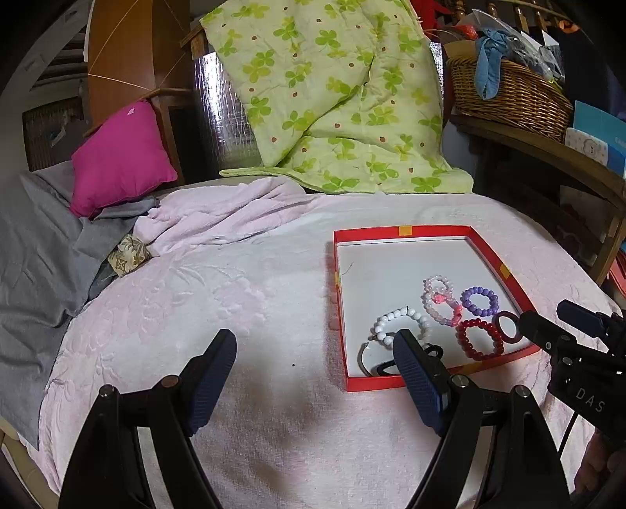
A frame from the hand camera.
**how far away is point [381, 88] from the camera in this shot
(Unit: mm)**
~685 millimeters

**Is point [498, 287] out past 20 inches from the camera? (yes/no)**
no

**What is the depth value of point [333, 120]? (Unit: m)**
~0.729 meters

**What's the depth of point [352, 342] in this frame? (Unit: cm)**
~25.8 centimeters

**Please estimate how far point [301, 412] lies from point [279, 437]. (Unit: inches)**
~1.3 inches

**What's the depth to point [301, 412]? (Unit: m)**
~0.204 meters

